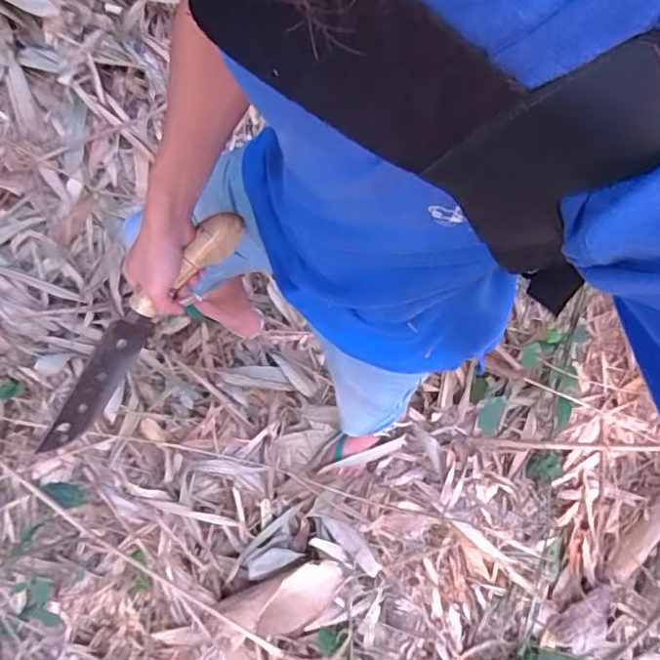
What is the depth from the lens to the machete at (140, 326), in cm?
68.9
